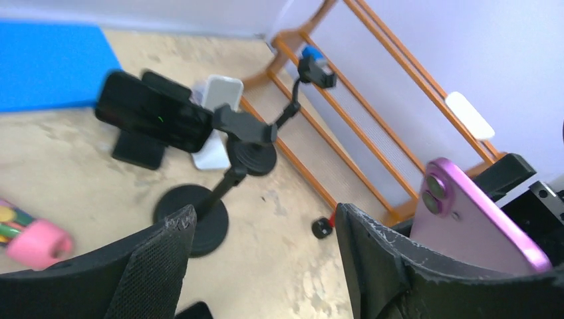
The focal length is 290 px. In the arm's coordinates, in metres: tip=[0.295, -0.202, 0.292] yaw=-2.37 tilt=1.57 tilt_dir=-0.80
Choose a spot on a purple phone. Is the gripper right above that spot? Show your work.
Purple phone: at (463, 227)
Going straight down, the gripper lands: below the picture
Offset right in the picture ~ 0.085 m
Offset up in the picture ~ -0.007 m (as if seen from straight overhead; perspective puts the point's pixel above the landing spot)
Picture right, in the arm's axes = (cos(yaw), sin(yaw)) = (cos(-2.37), sin(-2.37)) = (-0.717, -0.697)
Picture up, in the arm's axes = (-sin(yaw), cos(yaw)) = (0.697, -0.717)
Move = offset right * picture right + offset up * picture up = 0.085 * (-0.717, -0.697) + (-0.007) * (0.697, -0.717) = (-0.066, -0.054) m
Goal = tip + move = (0.295, -0.202) + (-0.066, -0.054) = (0.229, -0.256) m
Distance to move = sqrt((-0.066)**2 + (-0.054)**2) = 0.085 m
Lined up (within 0.02 m)? 0.085 >= 0.02, so no
